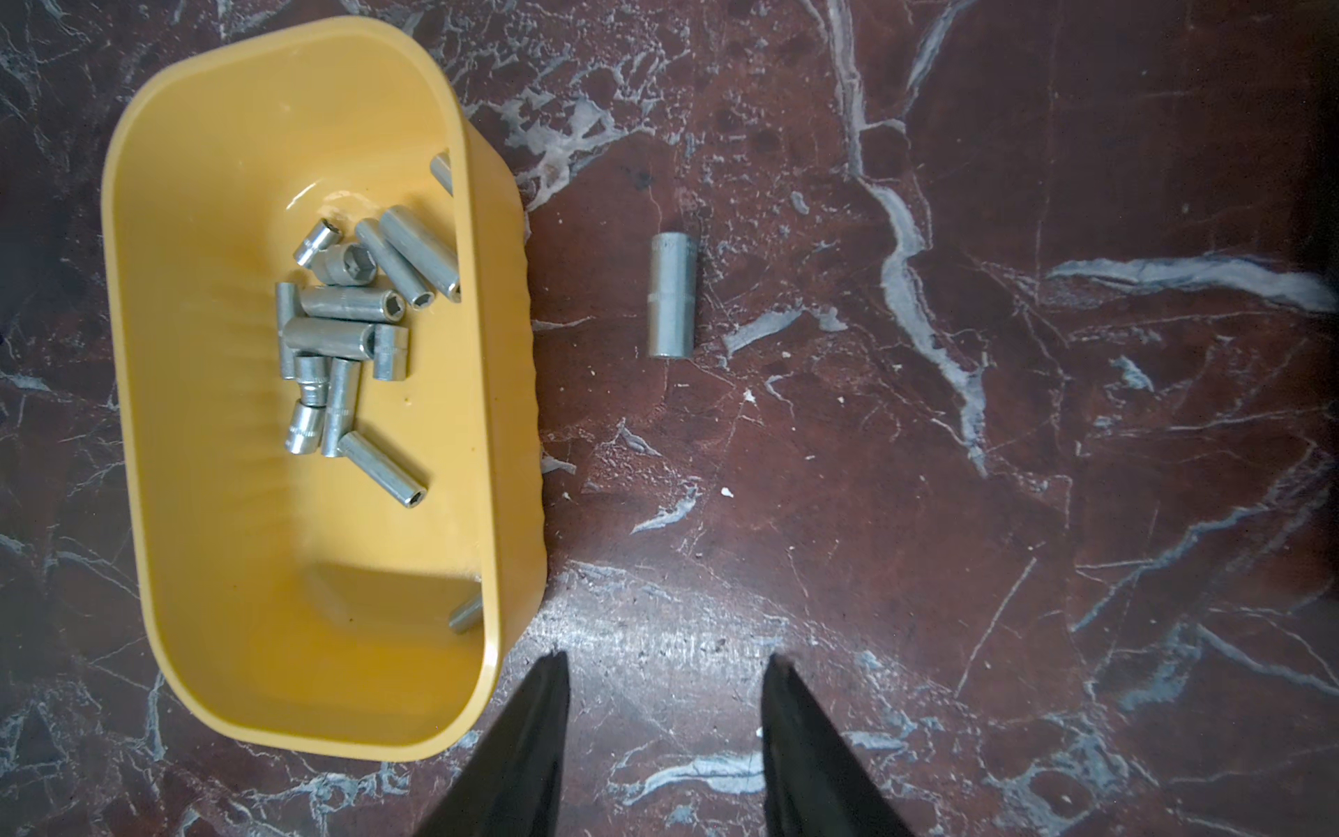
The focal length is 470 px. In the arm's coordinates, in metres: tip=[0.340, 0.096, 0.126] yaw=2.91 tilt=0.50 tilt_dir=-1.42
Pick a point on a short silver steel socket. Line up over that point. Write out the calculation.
Short silver steel socket: at (388, 475)
Spot straight below the gripper: (714, 534)
Gap right in the image ≈ -0.156 m
Gap up in the image ≈ 0.021 m
Image right, in the arm's axes = (cos(yaw), sin(yaw)) = (cos(2.91), sin(2.91)) = (-0.973, 0.230)
Image up, in the arm's axes = (-sin(yaw), cos(yaw)) = (-0.230, -0.973)
Move = gap right × image right + gap up × image up = -0.156 × (-0.973, 0.230) + 0.021 × (-0.230, -0.973) = (0.147, -0.056) m
Target = tip + move = (0.340, 0.096) + (0.147, -0.056) = (0.487, 0.040) m
Length of the move = √(0.147² + (-0.056)²) = 0.157 m
Already lined up (within 0.02 m)? 0.157 ≥ 0.02, so no
